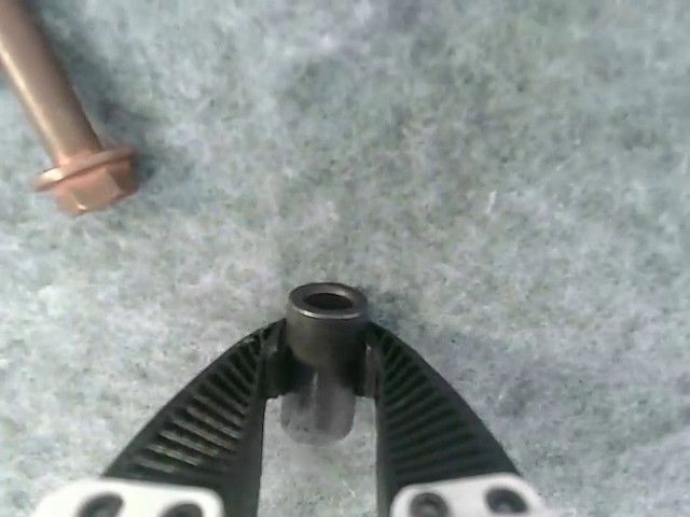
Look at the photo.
Need depth of the sleeve at (326, 324) from the camera. I need it in inches.
=> approx. 4.0 in
By what amount is the point at (608, 297) deeper than the copper-coloured bolt at (59, 108) (inches)?
=> approx. 0.9 in
Distance from camera to the point at (463, 280): does it exceed 9 in?
=> no
What is the direct line distance between the copper-coloured bolt at (59, 108) and the sleeve at (326, 324) (inches)?
=> approx. 2.6 in
